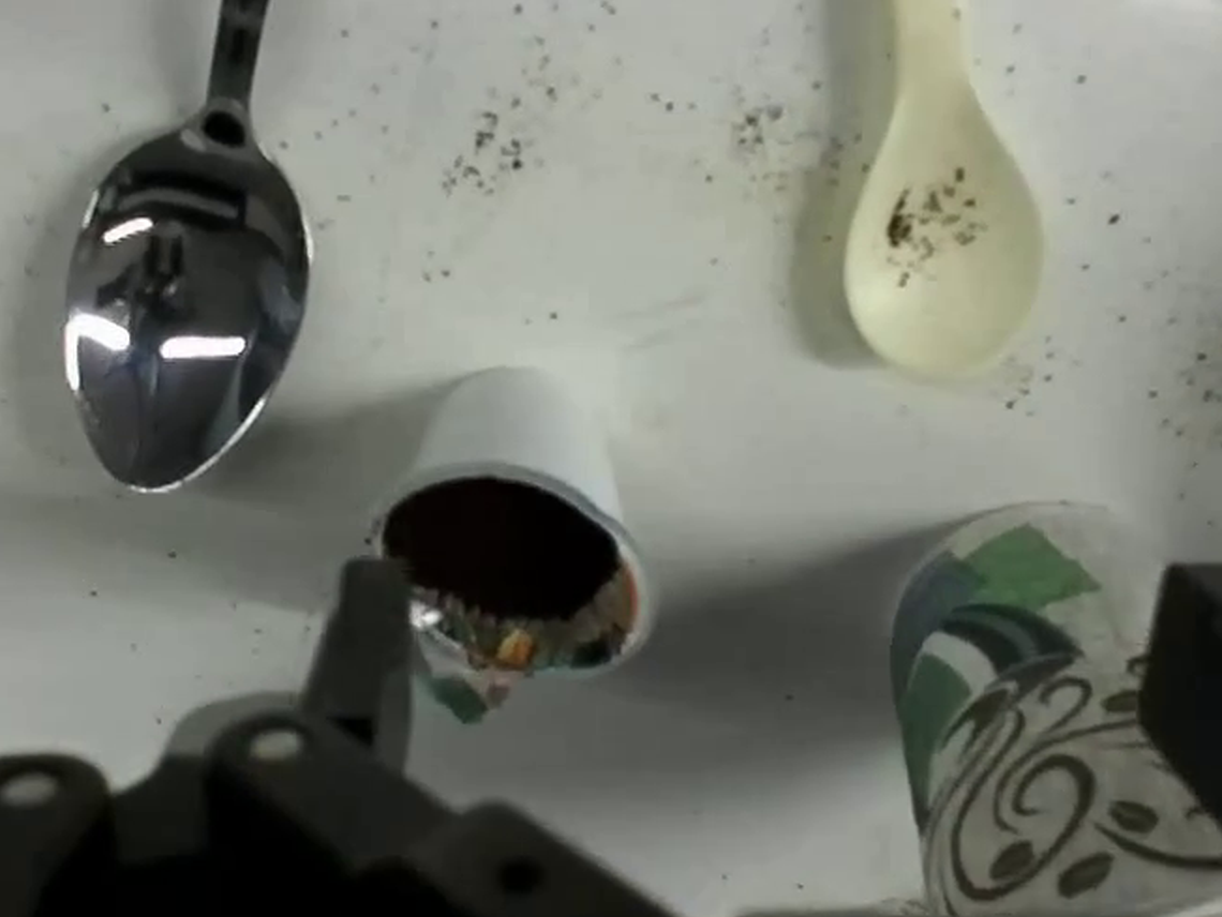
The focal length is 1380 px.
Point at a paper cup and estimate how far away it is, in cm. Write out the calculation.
Pixel: (501, 529)
Edge pixels: (451, 392), (556, 673)
Size in pixels = √((556 − 451)² + (673 − 392)²) = 300 px
Physical size ≈ 5.7 cm
Depth = focal length × physical size ÷ size in pixels = 1380 × 5.7 ÷ 300 = 26.2 cm
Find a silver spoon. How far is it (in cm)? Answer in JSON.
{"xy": [193, 252], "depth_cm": 22.9}
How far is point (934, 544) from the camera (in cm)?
29.1
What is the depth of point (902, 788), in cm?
33.0
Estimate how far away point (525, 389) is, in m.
0.265
